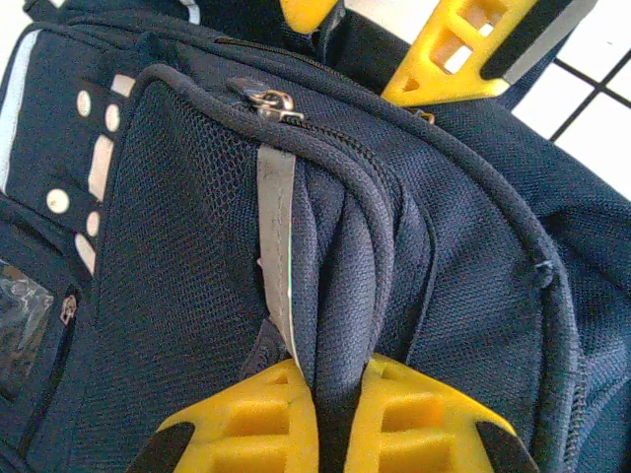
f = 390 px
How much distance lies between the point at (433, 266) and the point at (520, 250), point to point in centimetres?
2.1 cm
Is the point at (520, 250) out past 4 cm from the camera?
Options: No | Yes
Yes
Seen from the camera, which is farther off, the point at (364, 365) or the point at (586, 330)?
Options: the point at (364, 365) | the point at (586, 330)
the point at (586, 330)
